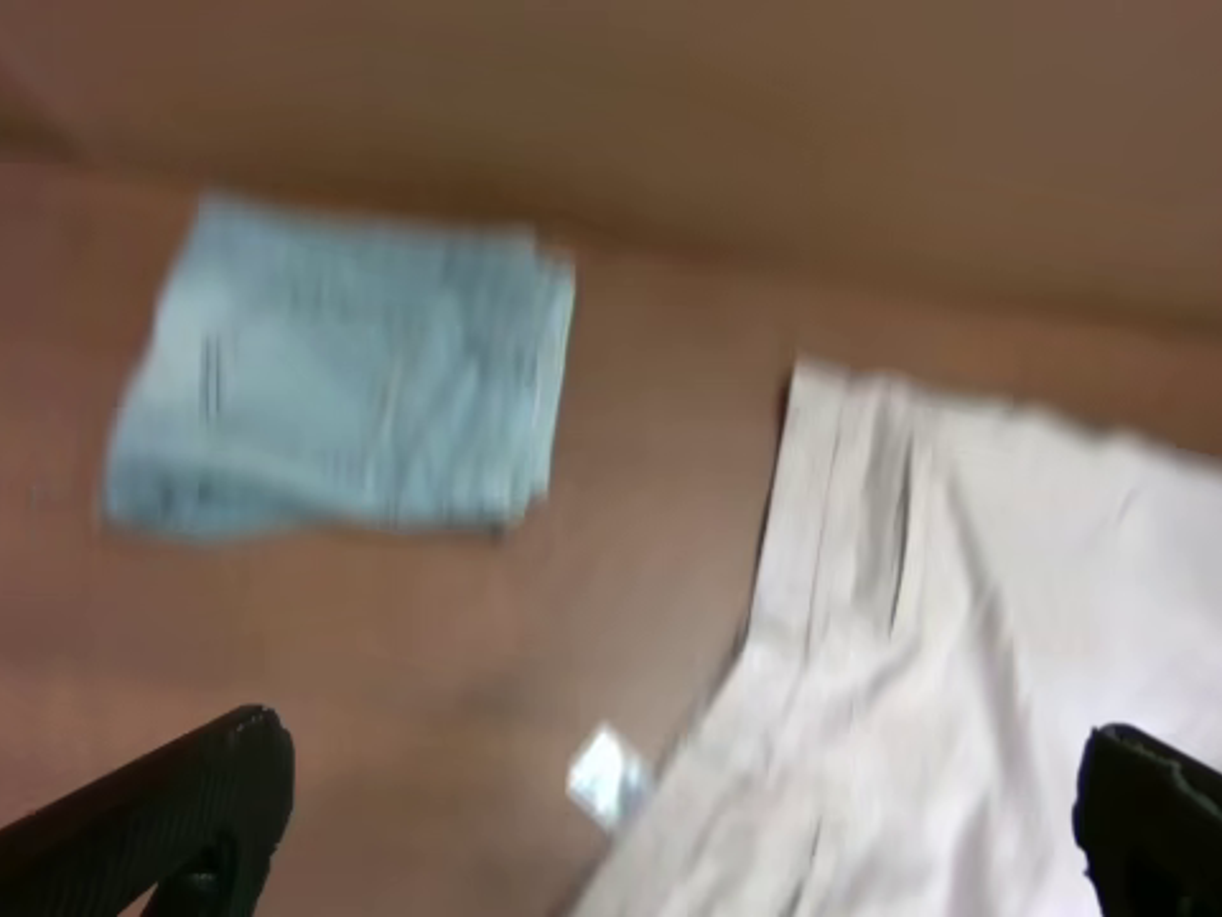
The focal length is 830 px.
Prompt: In the real world, how wide is the cloth @ x=344, y=390? (Unit: millimetres) Leave out the unit.
Response: 268

